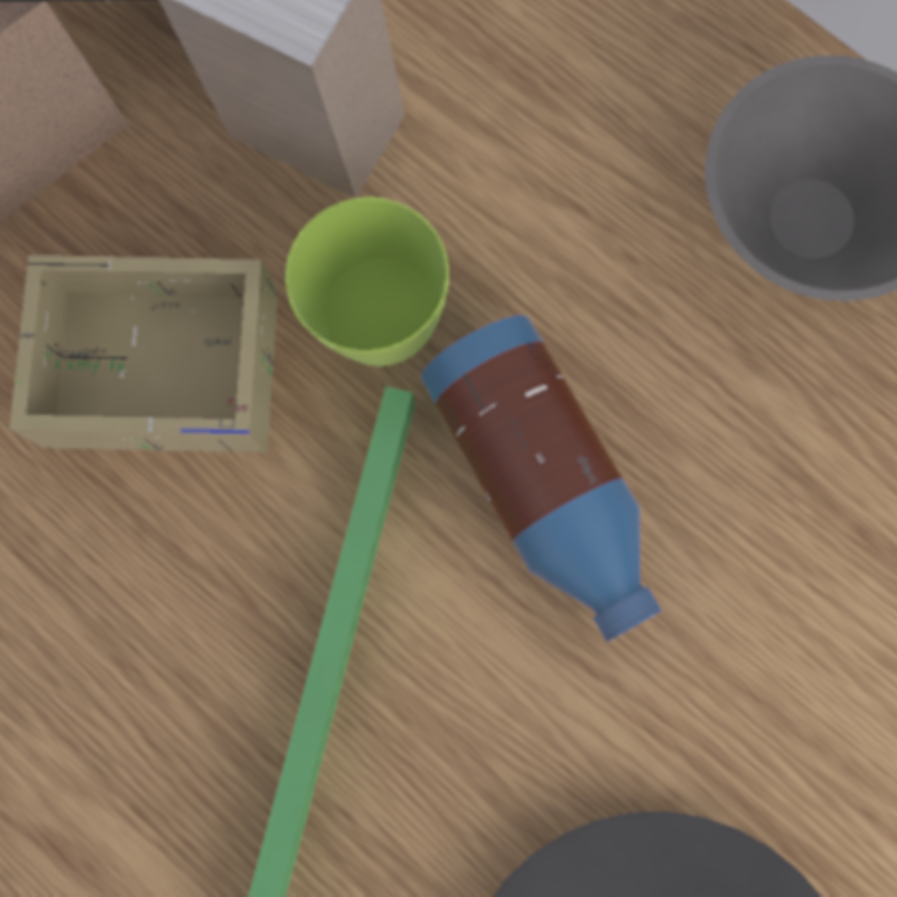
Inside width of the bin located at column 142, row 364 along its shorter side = 72mm
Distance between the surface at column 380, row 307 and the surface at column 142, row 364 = 123mm
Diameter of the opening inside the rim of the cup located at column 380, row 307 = 75mm
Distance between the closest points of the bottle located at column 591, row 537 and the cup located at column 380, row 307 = 12mm
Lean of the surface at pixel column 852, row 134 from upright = 35 deg
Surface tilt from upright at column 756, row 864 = 70 deg
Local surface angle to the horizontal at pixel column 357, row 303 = 0 deg
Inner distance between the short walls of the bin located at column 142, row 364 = 99mm
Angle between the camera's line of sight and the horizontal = 78 deg
